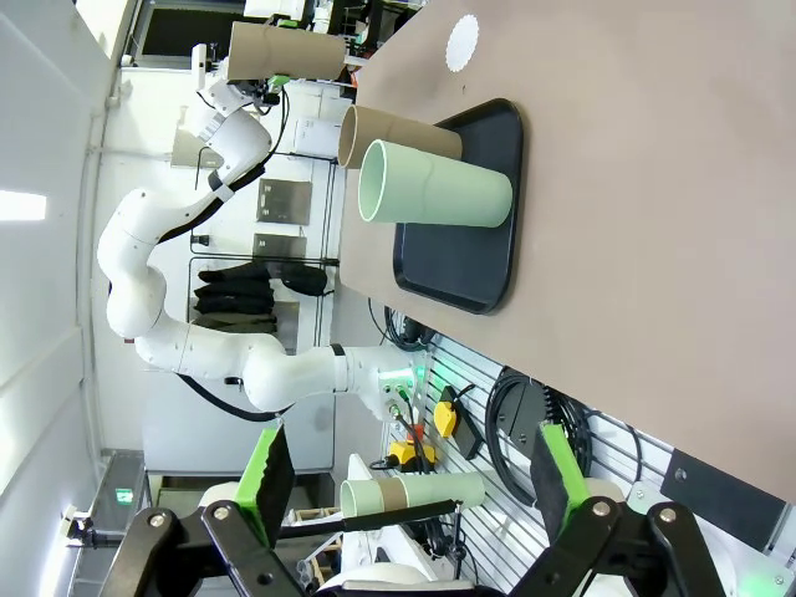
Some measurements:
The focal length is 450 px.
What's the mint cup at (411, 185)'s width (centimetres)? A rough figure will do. Somewhere near 7 centimetres.
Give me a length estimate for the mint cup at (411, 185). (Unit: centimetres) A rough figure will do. It measures roughly 17 centimetres.
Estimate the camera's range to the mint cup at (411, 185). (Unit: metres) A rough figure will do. It's about 0.43 metres away.
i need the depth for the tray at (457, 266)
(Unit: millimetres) 610 millimetres, roughly.
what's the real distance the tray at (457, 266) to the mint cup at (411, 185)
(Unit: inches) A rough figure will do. 8 inches
